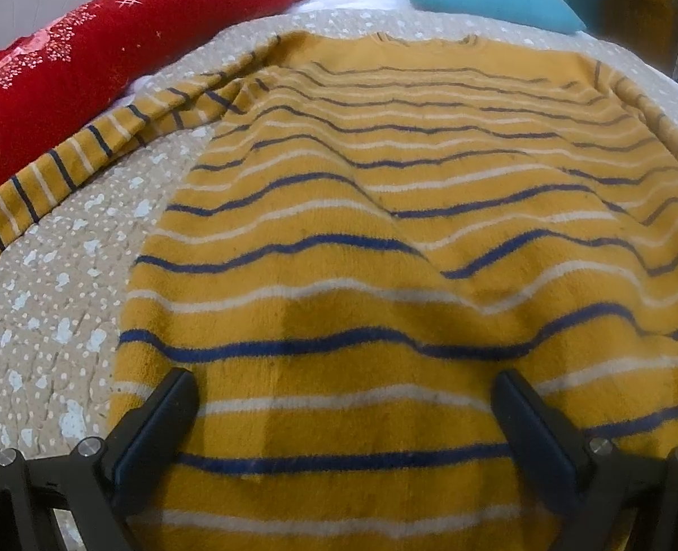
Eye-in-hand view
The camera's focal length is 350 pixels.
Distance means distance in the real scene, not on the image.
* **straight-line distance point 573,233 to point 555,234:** 1.1 cm
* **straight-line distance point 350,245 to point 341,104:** 17.4 cm
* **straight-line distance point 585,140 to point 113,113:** 37.9 cm
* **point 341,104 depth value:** 24.6 cm
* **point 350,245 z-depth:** 12.2 cm
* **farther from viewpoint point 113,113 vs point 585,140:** Point 113,113
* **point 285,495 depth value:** 7.9 cm
